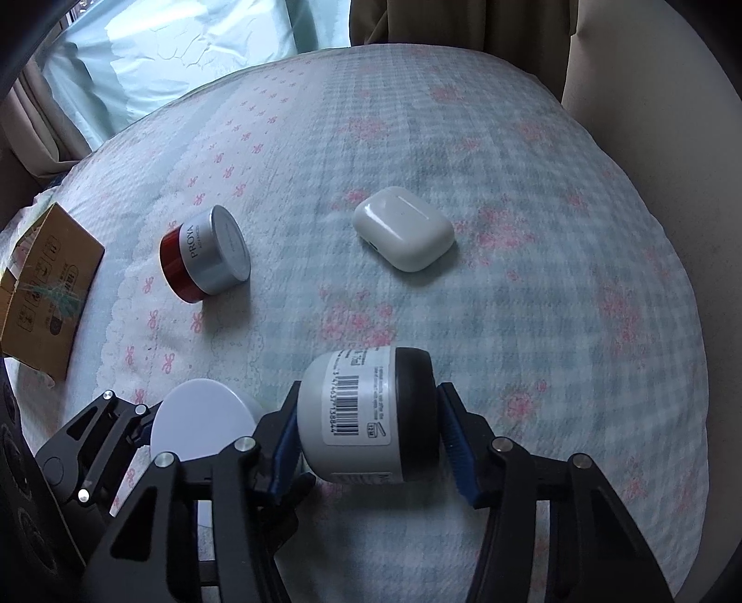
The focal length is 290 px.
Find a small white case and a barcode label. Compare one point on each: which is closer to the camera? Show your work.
Small white case: at (406, 229), depth ≈ 15.3 cm
Barcode label: at (346, 384), depth ≈ 9.2 cm
Compare the depths: 9.2 < 15.3
Answer: barcode label
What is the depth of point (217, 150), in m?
0.247
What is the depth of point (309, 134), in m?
0.232
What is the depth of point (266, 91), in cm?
30.6
